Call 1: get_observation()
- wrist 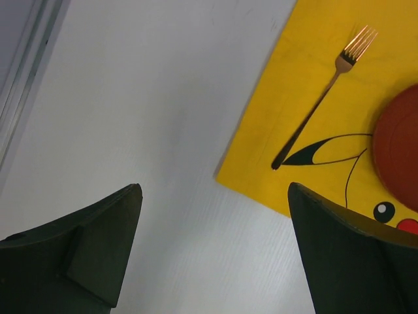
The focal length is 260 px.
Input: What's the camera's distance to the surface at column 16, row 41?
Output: approximately 0.322 metres
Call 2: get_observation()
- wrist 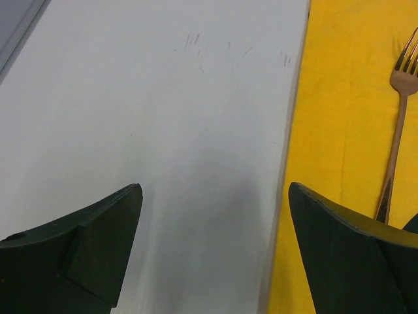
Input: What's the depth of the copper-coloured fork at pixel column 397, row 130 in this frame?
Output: approximately 0.202 metres
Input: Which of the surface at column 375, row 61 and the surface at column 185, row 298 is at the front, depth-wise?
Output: the surface at column 185, row 298
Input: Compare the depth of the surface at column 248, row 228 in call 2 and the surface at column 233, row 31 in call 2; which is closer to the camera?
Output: the surface at column 248, row 228 in call 2
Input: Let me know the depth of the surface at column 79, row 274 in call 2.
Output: approximately 0.084 metres
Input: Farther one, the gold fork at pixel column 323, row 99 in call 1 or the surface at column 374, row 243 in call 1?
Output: the gold fork at pixel column 323, row 99 in call 1
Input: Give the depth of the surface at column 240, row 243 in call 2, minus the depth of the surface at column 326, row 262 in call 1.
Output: 0.074 metres
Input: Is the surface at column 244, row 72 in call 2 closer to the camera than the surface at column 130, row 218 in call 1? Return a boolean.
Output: false
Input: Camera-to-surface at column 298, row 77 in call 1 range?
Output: approximately 0.328 metres
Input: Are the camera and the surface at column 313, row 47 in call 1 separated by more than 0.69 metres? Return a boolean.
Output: false
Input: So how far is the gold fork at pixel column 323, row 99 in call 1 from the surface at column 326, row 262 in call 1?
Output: approximately 0.277 metres
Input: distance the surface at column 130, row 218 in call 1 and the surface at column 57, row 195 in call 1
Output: approximately 0.249 metres
